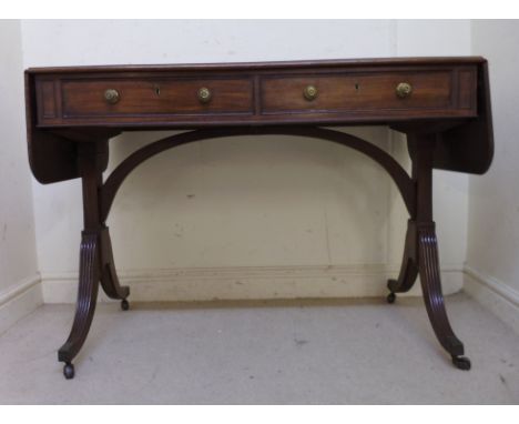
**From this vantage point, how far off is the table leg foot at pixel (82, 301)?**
1.52 m.

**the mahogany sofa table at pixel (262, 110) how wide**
1.01 m.

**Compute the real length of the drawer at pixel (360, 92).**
0.46 m.

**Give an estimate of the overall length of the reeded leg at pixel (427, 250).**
0.59 m.

